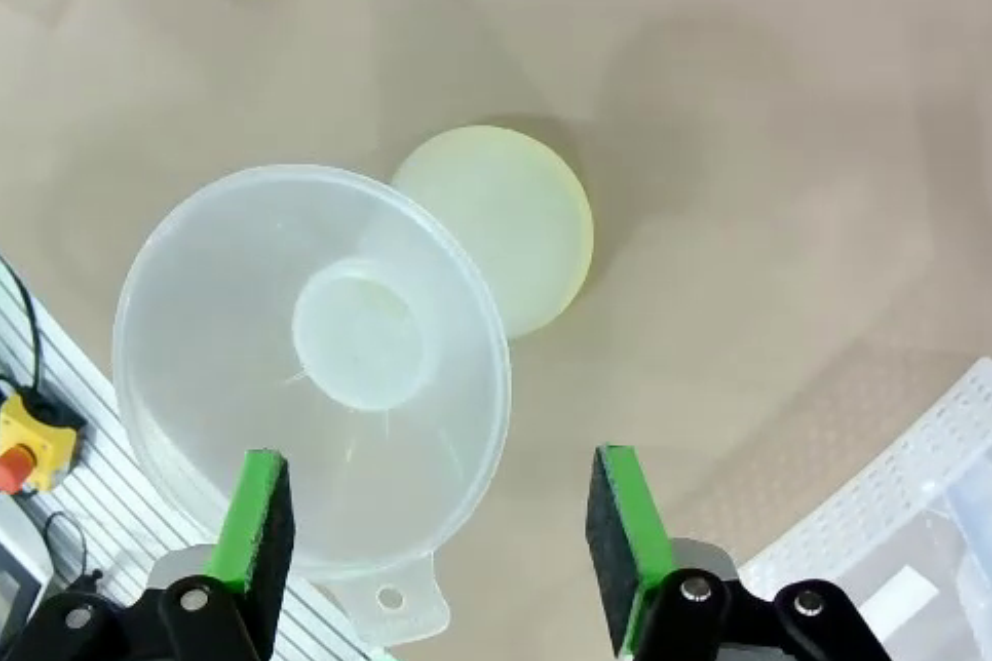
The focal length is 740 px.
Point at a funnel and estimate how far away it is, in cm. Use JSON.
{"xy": [313, 364], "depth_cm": 22.2}
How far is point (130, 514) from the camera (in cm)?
72.4
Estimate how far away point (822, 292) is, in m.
0.320
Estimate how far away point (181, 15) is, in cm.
38.9
